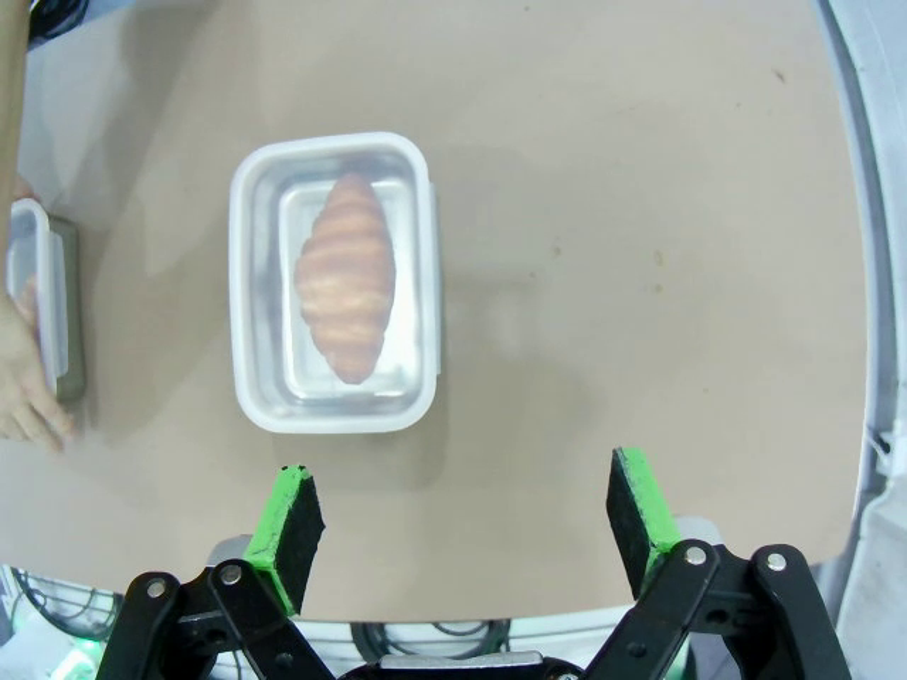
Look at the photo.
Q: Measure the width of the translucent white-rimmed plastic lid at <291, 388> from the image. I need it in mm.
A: 151 millimeters
